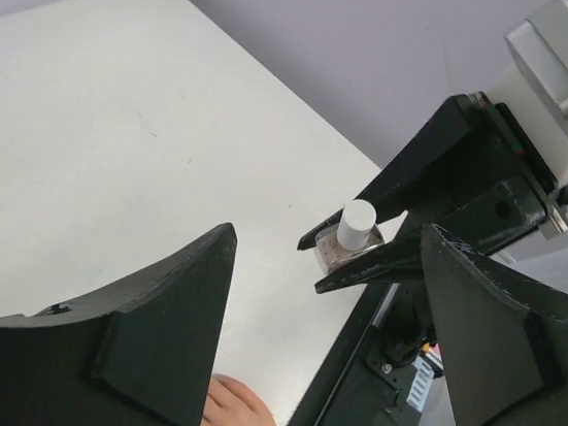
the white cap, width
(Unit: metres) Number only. 0.014
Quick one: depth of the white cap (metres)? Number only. 0.190
